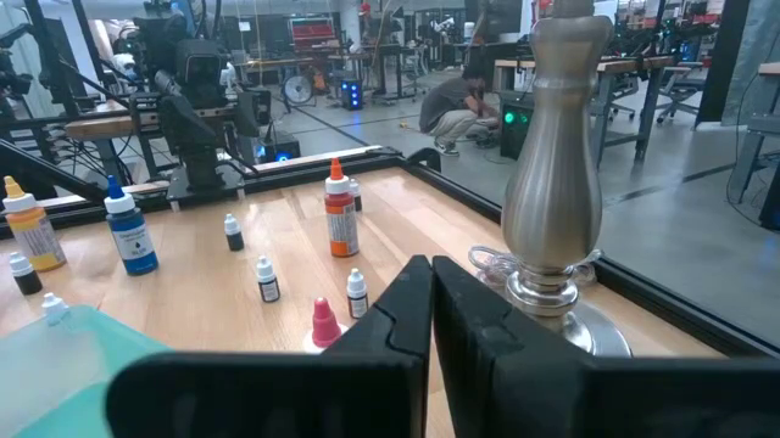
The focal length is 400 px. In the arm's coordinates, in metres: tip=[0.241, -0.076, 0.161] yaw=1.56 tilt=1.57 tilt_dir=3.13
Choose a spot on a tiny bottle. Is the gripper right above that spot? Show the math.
Tiny bottle: pixel (266, 278)
Where the gripper would land: below the image
Offset right in the image ~ -0.145 m
Offset up in the image ~ 0.258 m
Image right, in the arm's axes = (cos(yaw), sin(yaw)) = (cos(1.56), sin(1.56)) = (0.011, 1.000)
Image up, in the arm's axes = (-sin(yaw), cos(yaw)) = (-1.000, 0.011)
Move = offset right * image right + offset up * image up = -0.145 * (0.011, 1.000) + 0.258 * (-1.000, 0.011) = (-0.260, -0.142) m
New position = tip + move = (0.241, -0.076) + (-0.260, -0.142) = (-0.019, -0.218) m
Distance to move = sqrt((-0.260)**2 + (-0.142)**2) = 0.296 m
Lined up (within 0.02 m)? 0.296 >= 0.02, so no
